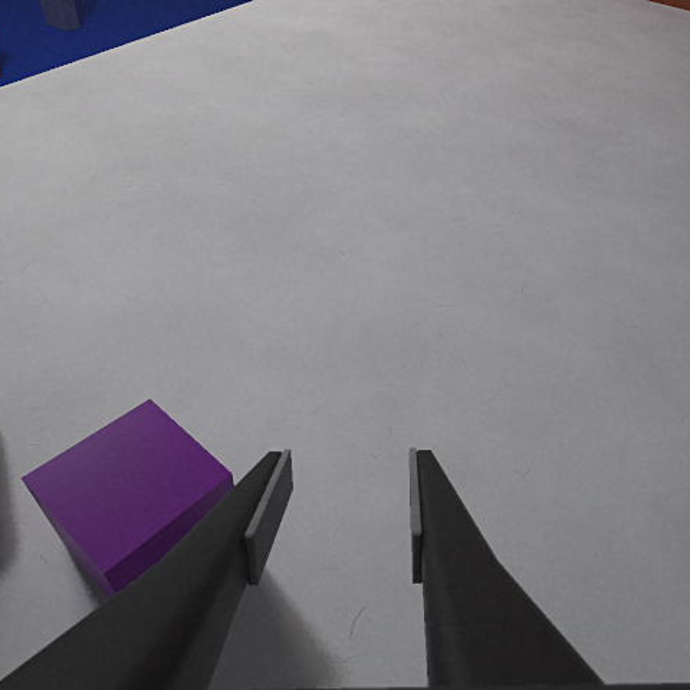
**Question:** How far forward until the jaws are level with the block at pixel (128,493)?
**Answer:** 1.6 cm.

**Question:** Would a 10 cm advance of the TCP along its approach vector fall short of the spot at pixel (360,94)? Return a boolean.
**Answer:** True

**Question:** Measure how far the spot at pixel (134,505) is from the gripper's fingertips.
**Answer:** 5.4 cm.

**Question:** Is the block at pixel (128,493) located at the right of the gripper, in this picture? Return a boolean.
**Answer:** False

